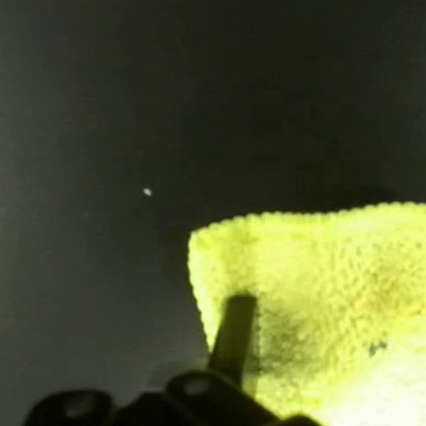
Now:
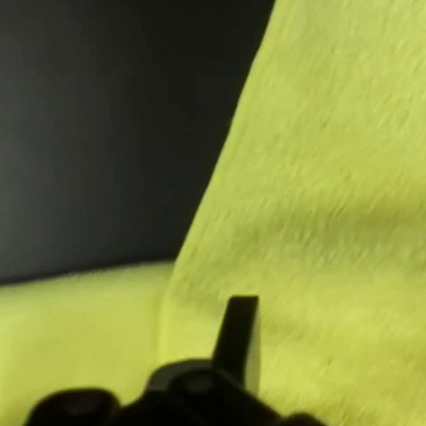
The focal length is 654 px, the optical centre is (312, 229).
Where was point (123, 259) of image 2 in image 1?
out of view
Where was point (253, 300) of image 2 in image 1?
on the gripper
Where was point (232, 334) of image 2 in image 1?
on the gripper
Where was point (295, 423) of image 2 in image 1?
on the gripper
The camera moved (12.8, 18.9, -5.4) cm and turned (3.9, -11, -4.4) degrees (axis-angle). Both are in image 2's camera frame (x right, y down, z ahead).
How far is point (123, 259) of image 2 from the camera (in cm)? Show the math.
Match in image 1: out of view, so can't triangulate
Depth ~ 25.0 cm
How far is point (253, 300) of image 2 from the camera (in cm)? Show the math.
Match in image 1: it moves with the camera, so can't triangulate
Depth ~ 15.3 cm
